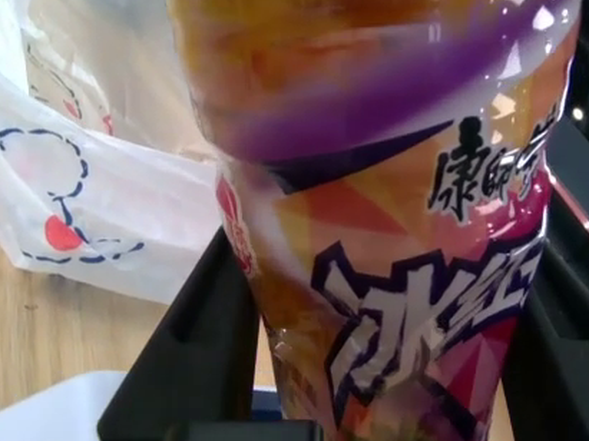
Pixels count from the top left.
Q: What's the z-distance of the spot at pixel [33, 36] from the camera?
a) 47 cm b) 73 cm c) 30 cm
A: c
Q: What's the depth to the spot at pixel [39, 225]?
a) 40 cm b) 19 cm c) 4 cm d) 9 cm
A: b
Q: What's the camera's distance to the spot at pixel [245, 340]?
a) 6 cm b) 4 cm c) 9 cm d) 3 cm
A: c
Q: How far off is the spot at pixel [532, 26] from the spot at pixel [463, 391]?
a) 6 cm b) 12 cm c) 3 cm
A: a
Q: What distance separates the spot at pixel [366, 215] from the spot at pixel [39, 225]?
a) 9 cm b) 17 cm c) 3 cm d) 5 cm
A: b
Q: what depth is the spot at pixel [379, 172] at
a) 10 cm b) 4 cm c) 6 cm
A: c
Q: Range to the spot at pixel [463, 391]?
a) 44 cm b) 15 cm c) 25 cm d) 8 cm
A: d
